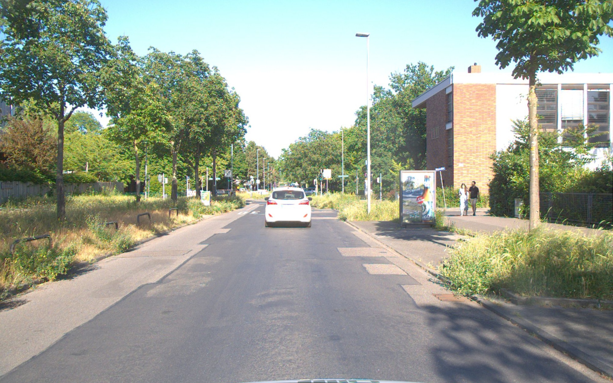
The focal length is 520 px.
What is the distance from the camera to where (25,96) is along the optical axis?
15670 millimetres

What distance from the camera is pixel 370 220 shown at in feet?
75.7

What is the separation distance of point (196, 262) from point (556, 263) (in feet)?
22.4

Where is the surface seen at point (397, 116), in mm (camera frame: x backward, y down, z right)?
(-57861, -7656, 9656)

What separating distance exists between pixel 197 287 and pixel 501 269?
15.3 ft

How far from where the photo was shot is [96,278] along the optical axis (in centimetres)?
907

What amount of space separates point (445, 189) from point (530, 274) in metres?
31.6

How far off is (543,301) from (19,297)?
7.54 metres

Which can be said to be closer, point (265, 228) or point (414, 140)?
point (265, 228)

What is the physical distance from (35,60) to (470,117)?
34646mm

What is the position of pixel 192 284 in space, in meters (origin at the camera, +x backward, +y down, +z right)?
(-8.40, 1.49, -1.94)

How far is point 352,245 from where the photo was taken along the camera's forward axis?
14019 millimetres

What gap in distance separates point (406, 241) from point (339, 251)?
2.91 metres

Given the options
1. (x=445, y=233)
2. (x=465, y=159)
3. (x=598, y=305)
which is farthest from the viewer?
(x=465, y=159)

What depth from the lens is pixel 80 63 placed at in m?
17.5

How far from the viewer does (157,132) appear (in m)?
24.8

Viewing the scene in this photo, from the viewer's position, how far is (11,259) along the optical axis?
855cm

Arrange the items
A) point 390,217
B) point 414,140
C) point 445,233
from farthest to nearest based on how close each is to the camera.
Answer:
point 414,140 > point 390,217 > point 445,233

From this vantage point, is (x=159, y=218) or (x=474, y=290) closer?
(x=474, y=290)

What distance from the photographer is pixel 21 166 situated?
3758 cm

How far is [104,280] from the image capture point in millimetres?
8936

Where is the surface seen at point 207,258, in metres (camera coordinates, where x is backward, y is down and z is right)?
(-11.36, 1.46, -2.29)

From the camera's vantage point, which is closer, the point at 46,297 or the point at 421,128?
the point at 46,297
